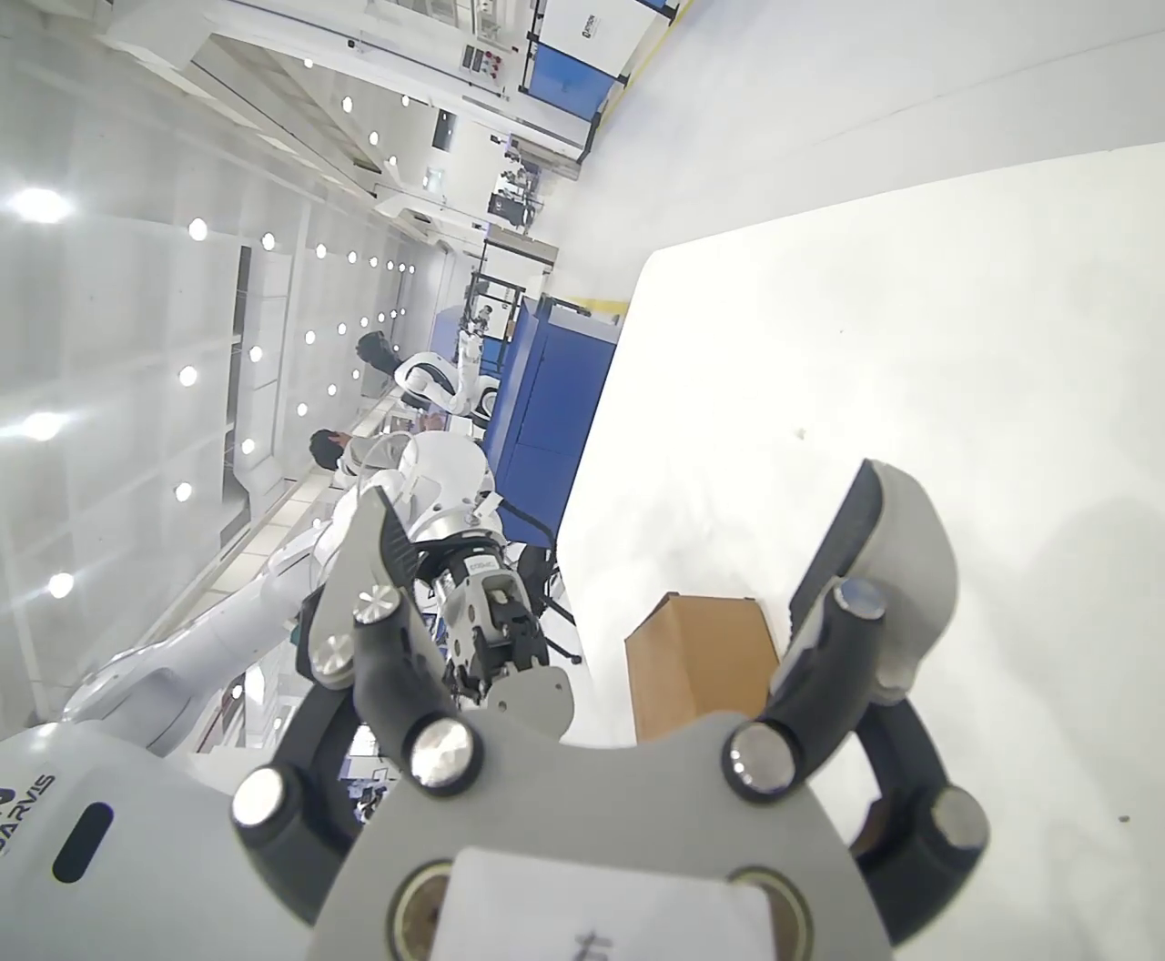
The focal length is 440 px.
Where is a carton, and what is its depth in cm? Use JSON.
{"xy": [701, 654], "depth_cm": 28.6}
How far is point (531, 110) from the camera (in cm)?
463.3
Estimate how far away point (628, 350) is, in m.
0.738
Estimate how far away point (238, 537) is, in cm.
521.5
